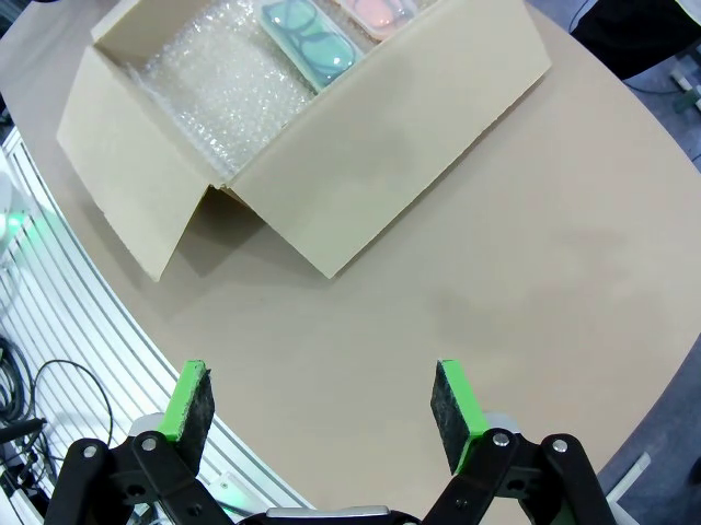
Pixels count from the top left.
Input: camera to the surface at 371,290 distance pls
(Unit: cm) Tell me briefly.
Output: The surface at 371,290 lies at roughly 37.2 centimeters from the camera.
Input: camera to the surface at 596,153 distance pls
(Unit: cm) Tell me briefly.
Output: The surface at 596,153 lies at roughly 36.0 centimeters from the camera.
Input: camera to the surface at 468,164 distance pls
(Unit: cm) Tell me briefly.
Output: The surface at 468,164 lies at roughly 37.0 centimeters from the camera.
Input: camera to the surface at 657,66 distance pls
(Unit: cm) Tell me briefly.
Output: The surface at 657,66 lies at roughly 118.9 centimeters from the camera.
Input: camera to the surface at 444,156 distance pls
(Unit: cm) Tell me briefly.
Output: The surface at 444,156 lies at roughly 35.1 centimeters from the camera.
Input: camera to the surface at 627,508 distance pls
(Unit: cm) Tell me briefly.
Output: The surface at 627,508 lies at roughly 106.8 centimeters from the camera.
